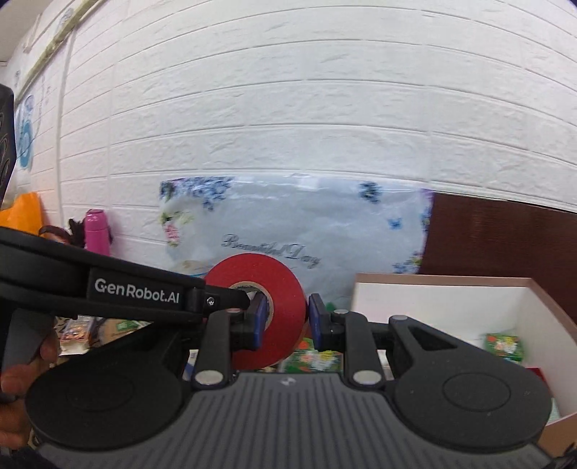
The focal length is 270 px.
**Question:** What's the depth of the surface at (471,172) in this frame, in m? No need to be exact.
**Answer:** Roughly 0.34 metres

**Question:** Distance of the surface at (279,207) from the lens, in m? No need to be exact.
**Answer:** Roughly 0.41 metres

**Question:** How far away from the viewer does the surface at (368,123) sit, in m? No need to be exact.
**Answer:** Roughly 0.37 metres

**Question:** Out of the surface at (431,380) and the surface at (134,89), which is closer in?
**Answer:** The surface at (431,380)

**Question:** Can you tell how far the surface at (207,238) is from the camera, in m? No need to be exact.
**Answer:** Roughly 0.48 metres

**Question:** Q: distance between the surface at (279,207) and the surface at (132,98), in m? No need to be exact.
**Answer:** Roughly 0.44 metres

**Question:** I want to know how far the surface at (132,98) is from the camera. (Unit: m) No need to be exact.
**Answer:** Roughly 0.48 metres

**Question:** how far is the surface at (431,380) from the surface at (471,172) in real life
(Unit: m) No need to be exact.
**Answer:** Roughly 0.40 metres

